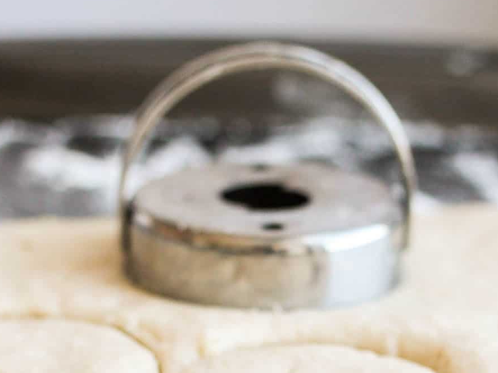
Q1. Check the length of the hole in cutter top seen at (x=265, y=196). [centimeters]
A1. 2.3cm.

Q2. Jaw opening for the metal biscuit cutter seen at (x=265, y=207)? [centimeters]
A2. 7.2cm.

